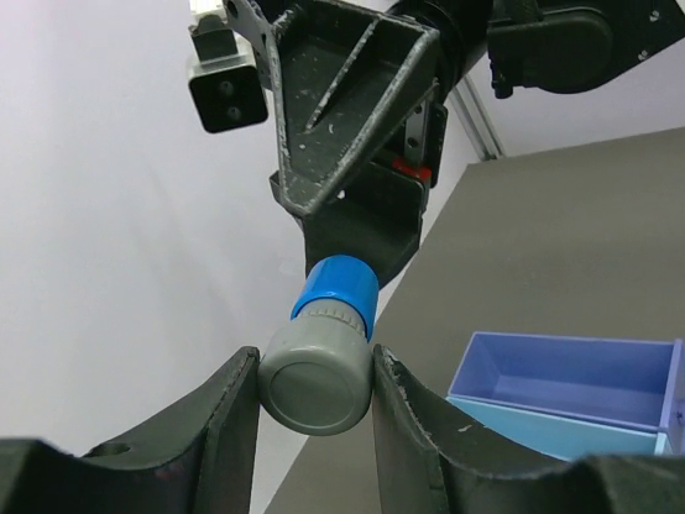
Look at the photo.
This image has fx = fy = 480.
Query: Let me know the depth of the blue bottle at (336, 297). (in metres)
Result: 0.155
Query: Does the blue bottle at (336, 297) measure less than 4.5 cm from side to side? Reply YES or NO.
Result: YES
